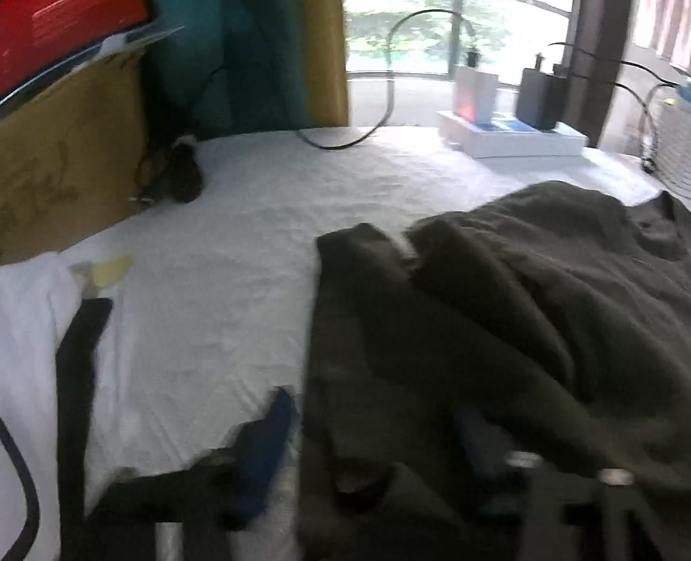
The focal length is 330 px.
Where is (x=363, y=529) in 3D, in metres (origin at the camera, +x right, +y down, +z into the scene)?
(0.004, 0.072, 0.076)

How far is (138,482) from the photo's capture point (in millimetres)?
64

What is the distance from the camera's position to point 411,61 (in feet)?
5.10

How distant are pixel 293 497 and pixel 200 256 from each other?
0.15m

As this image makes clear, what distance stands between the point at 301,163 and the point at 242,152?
2.81 inches

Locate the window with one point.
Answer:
[449,26]

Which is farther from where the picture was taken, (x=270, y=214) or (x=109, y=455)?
(x=270, y=214)

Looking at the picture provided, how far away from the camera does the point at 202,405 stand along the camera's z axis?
0.12 metres

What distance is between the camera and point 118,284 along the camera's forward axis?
17.6 centimetres

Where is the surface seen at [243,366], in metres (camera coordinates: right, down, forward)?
(-0.045, 0.037, 0.136)

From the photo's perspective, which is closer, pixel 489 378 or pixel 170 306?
pixel 489 378

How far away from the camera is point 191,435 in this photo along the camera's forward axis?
114mm

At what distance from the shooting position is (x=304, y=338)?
0.476 ft

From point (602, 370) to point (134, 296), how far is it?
24.6 centimetres

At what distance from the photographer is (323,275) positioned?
16.6 cm

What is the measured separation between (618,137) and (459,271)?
0.53m

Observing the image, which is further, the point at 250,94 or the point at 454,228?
the point at 250,94

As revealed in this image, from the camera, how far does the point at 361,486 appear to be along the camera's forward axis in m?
0.09
